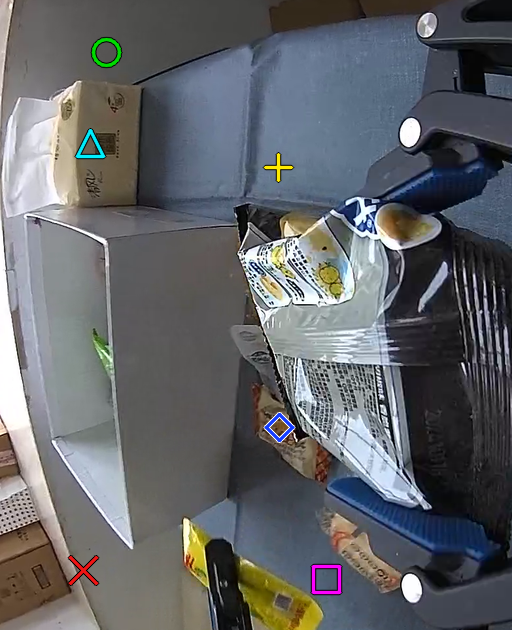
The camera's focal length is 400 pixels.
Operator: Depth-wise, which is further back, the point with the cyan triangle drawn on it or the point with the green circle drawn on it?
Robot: The point with the green circle drawn on it
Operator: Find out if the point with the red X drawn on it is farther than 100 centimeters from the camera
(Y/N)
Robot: N
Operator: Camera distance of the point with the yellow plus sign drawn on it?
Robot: 27.6 centimeters
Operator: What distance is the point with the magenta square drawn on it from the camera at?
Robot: 31.3 centimeters
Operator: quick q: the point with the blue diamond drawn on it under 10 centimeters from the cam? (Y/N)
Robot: N
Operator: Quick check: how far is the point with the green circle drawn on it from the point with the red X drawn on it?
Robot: 90.3 centimeters
